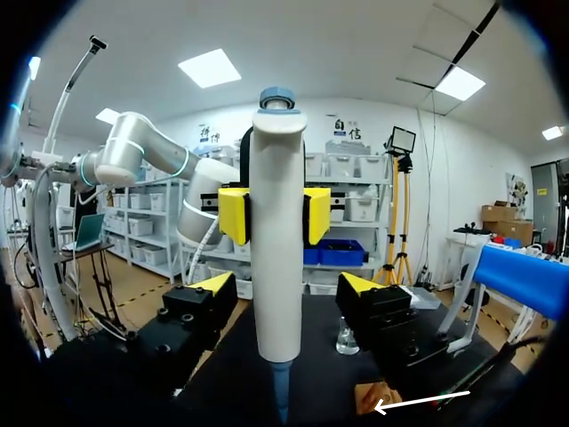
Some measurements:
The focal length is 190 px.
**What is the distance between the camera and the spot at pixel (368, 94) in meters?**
2.05 metres

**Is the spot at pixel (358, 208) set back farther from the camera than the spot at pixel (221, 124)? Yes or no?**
no

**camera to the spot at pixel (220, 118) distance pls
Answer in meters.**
2.52 metres

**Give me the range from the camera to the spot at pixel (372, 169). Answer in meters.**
1.69 metres

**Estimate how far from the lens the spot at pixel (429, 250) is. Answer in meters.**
2.04 metres

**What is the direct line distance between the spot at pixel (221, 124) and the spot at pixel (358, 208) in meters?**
2.26 metres

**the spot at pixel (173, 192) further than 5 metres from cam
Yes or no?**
no

